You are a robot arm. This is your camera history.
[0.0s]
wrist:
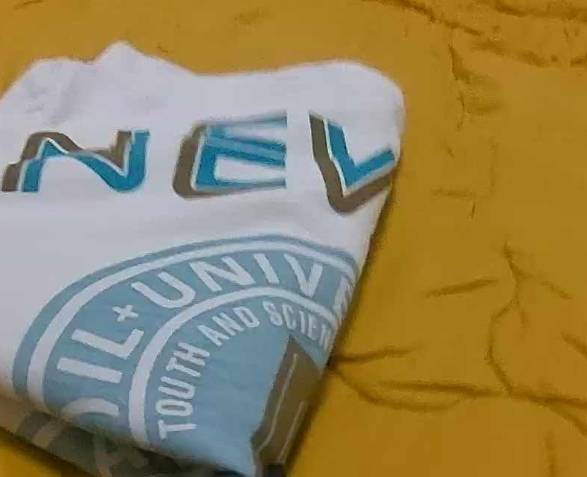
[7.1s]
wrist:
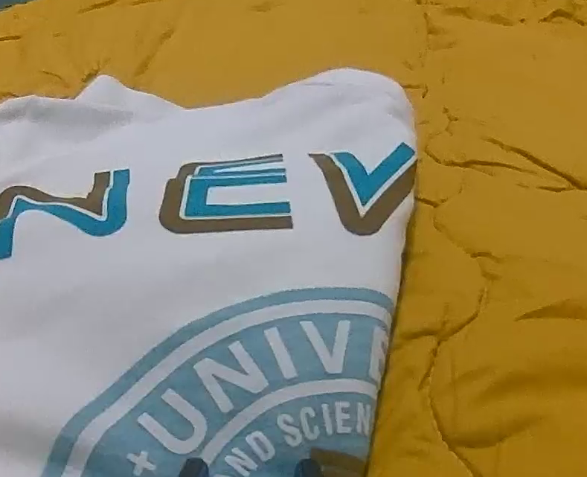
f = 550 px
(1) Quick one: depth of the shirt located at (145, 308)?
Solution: I'd estimate 0.166 meters.
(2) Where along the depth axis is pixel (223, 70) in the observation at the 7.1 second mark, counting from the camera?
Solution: The camera is 0.524 meters from pixel (223, 70) in the observation at the 7.1 second mark.
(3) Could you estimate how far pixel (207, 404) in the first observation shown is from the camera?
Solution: I'd say 0.139 meters.
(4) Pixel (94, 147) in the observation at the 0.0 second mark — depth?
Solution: Approximately 0.239 meters.
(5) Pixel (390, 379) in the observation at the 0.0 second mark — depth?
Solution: Estimated at 0.213 meters.
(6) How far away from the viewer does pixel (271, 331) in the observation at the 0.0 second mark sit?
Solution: Its depth is about 0.165 meters.
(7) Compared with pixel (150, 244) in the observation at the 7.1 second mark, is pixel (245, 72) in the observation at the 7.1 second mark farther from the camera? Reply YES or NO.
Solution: YES
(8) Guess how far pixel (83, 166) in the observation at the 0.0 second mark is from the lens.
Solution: 0.225 meters or so.
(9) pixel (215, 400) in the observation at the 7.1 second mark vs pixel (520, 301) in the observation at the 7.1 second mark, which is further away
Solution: Farther: pixel (520, 301) in the observation at the 7.1 second mark
